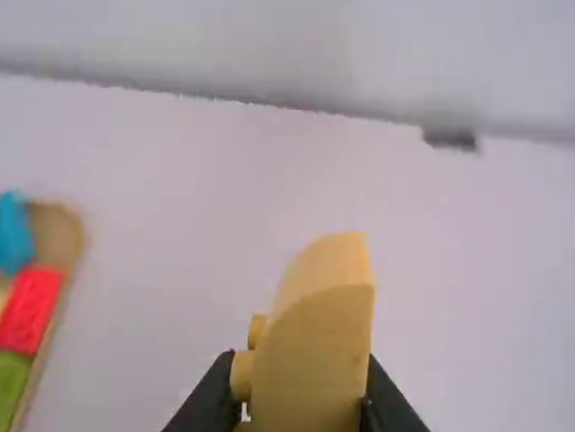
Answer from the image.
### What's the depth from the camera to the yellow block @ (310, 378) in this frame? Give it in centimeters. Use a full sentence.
The distance from the camera to the yellow block @ (310, 378) is 7.3 cm.

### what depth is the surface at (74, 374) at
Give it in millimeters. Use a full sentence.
Looking through the camera, the surface at (74, 374) is about 318 mm away.

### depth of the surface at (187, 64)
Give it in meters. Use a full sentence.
The estimated depth of the surface at (187, 64) from the camera is 0.464 m.

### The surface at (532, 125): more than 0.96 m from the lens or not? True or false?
false

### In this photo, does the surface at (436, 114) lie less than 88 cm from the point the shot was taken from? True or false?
true

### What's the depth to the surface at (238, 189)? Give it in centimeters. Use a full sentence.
In this image, the depth of the surface at (238, 189) is roughly 41.7 cm.

